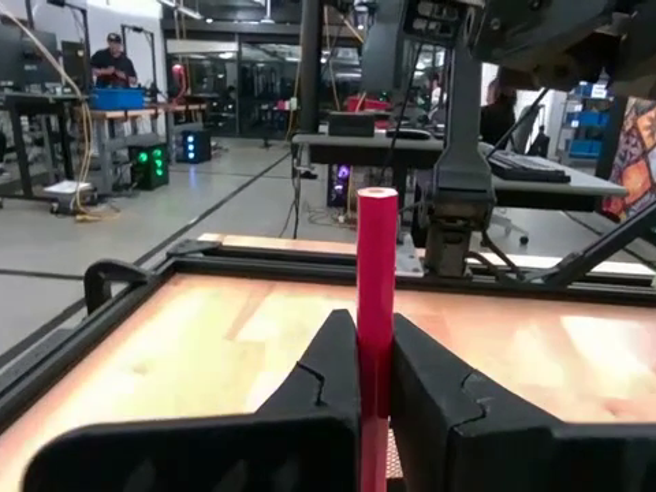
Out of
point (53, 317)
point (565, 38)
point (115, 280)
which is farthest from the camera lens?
point (53, 317)

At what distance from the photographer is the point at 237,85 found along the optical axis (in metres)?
4.943

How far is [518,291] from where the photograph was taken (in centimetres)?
56.7

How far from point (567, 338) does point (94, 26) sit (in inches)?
202.70

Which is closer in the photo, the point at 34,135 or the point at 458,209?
the point at 458,209

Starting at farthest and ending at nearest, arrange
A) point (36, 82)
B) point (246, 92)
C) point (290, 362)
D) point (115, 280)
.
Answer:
1. point (246, 92)
2. point (36, 82)
3. point (115, 280)
4. point (290, 362)

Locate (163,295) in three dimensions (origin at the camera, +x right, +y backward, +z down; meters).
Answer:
(-0.196, -0.527, 0.059)

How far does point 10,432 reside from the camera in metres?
0.308

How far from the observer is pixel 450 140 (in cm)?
54.0

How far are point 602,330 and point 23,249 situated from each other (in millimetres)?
3261

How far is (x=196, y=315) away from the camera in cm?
48.7

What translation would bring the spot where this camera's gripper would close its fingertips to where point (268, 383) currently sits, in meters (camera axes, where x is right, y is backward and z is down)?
(-0.063, -0.269, 0.098)

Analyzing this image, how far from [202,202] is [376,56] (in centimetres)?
322.0

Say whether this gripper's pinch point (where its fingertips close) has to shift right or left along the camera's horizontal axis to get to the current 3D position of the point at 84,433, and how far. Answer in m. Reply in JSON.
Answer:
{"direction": "left", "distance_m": 0.031}

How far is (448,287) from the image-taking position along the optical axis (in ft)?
1.872

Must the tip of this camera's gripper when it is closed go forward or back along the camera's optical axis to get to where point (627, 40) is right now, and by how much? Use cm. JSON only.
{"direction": "forward", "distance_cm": 10.4}

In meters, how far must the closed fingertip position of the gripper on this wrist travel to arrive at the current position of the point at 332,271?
0.472

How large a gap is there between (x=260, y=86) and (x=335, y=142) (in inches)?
169.99

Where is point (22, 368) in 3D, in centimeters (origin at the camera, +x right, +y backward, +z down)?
(-24.2, -35.0, 9.7)

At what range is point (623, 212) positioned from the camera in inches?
148.79

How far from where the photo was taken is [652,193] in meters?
3.401

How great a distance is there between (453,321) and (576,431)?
1.598ft

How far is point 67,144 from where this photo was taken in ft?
12.523

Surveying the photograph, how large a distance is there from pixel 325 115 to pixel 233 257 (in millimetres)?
650

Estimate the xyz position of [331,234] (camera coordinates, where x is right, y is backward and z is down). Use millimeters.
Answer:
(26, -3296, -85)

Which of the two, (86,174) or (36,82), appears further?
(86,174)
